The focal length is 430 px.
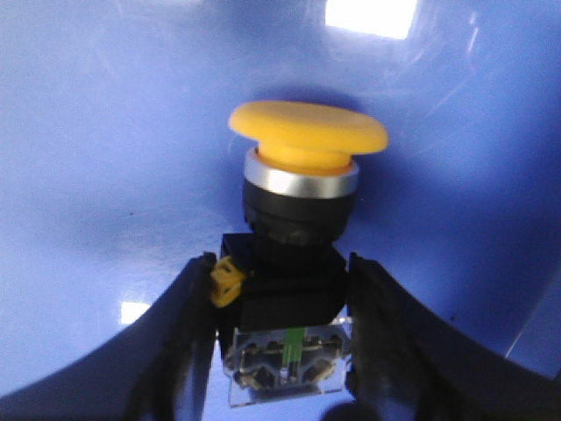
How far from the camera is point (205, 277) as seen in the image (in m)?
0.110

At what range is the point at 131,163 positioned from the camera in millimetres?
126

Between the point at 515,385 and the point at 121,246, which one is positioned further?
the point at 121,246

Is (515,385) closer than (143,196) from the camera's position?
Yes

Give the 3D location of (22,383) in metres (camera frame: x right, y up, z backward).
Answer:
(-0.099, -0.073, -0.164)

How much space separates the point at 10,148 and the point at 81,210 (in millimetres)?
26

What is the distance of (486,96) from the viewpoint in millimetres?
122

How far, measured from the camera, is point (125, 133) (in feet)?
0.399

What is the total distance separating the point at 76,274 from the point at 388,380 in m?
0.105

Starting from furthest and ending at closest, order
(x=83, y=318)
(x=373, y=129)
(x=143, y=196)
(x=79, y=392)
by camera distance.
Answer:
(x=83, y=318), (x=143, y=196), (x=373, y=129), (x=79, y=392)

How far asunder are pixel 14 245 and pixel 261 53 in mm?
99

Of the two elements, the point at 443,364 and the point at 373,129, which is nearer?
the point at 443,364

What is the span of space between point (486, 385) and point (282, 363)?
6.4 cm

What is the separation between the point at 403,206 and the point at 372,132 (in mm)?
43

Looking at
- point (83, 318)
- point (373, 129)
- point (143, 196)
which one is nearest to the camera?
point (373, 129)

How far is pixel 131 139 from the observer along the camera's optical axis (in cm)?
12.2

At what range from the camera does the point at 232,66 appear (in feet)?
0.372

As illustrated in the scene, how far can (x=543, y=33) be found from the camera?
114 mm

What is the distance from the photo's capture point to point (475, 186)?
135 millimetres

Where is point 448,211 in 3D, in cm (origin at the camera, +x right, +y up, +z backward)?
(5.4, -0.7, -14.0)

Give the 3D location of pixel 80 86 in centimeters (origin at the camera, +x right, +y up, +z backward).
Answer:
(-5.4, 2.8, -11.6)

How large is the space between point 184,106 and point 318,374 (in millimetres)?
85

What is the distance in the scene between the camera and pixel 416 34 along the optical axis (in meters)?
0.110
